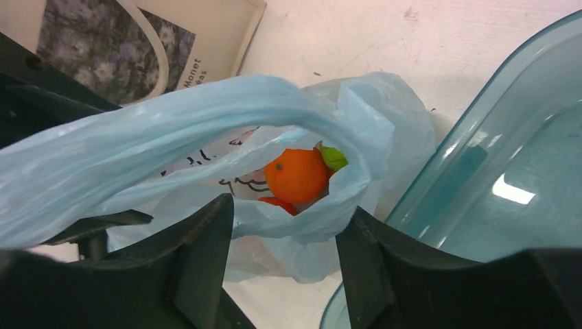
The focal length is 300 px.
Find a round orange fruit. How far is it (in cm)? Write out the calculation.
Location: (296, 173)
Opposite edges: (266, 176), (327, 175)
Size in pixels = sqrt((327 - 266)^2 + (176 - 175)^2) = 61 px
Real size: about 7.0 cm
Distance = focal length * real size / size in pixels = 300 * 7.0 / 61 = 34.4 cm
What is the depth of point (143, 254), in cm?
7.2
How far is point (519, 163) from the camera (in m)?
0.26
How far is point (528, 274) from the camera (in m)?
0.04
